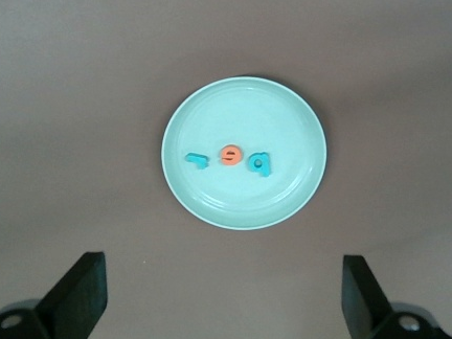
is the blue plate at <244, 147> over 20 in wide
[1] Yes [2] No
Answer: 2
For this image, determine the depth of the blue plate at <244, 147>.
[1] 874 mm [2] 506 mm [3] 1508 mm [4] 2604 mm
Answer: 2
